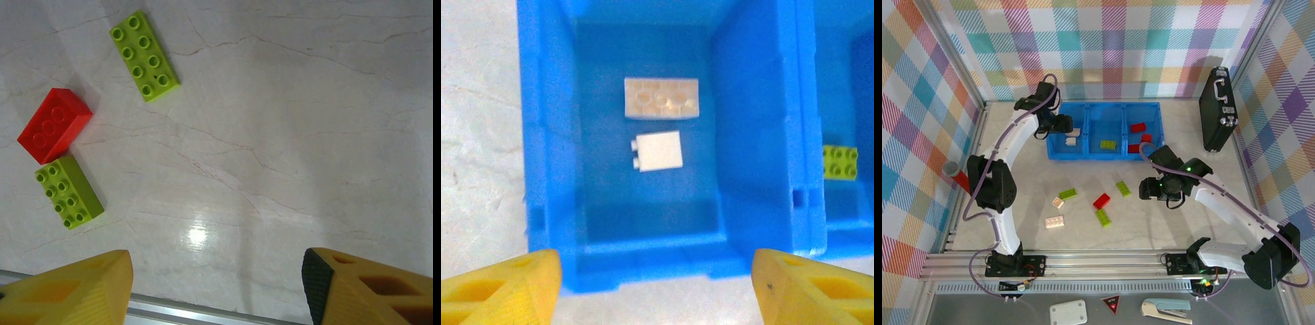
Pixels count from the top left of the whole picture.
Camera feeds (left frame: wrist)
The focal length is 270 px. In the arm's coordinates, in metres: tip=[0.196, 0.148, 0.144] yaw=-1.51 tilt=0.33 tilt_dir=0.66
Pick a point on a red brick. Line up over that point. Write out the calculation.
Red brick: pixel (54, 125)
Going straight down, the gripper lands at: (247, 175)
Gap right in the picture ≈ -0.162 m
Gap up in the picture ≈ 0.043 m
Picture right, in the arm's axes = (cos(yaw), sin(yaw)) = (cos(-1.51), sin(-1.51)) = (0.061, -0.998)
Picture up, in the arm's axes = (-sin(yaw), cos(yaw)) = (0.998, 0.061)
Move = gap right × picture right + gap up × picture up = -0.162 × (0.061, -0.998) + 0.043 × (0.998, 0.061) = (0.033, 0.164) m
New position = tip + move = (0.196, 0.148) + (0.033, 0.164) = (0.229, 0.312) m
Length of the move = √(0.033² + 0.164²) = 0.167 m
Already lined up (within 0.02 m)? 0.167 ≥ 0.02, so no
